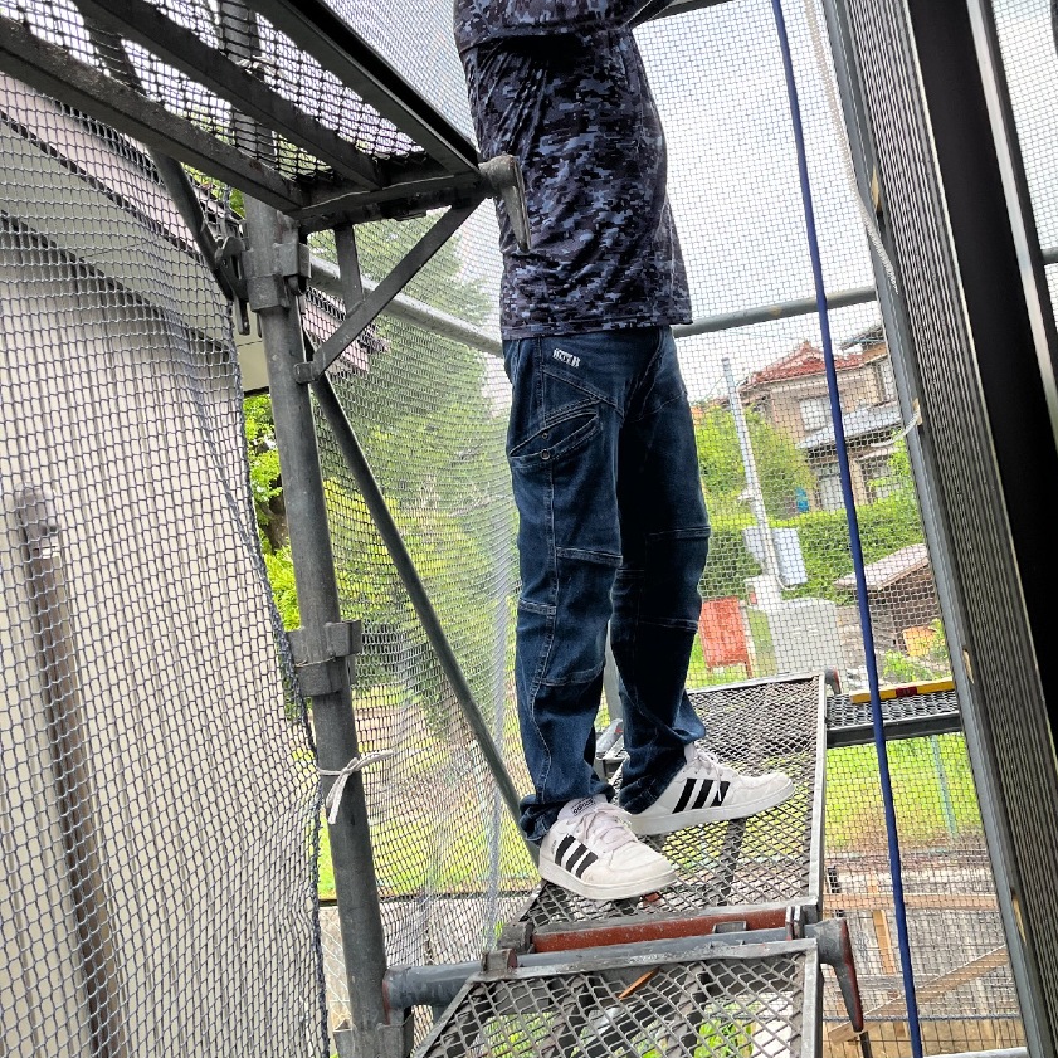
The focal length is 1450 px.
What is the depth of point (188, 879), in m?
1.811
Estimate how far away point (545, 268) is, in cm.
220.1
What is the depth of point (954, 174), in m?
1.332
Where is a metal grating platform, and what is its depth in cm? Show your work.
Pixel: (750, 842)
Edge pixels: (549, 926), (824, 705)
Span in pixels = √((824 − 549)² + (926 − 705)²) = 353 px
Real span ≈ 57.7 cm
Depth = focal length × real span ÷ span in pixels = 1450 × 57.7 ÷ 353 = 237.0 cm
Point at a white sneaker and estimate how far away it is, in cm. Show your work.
Pixel: (710, 794)
Edge pixels: (629, 819), (785, 779)
Span in pixels = √((785 − 629)² + (819 − 779)²) = 161 px
Real span ≈ 27.1 cm
Depth = focal length × real span ÷ span in pixels = 1450 × 27.1 ÷ 161 = 244.1 cm
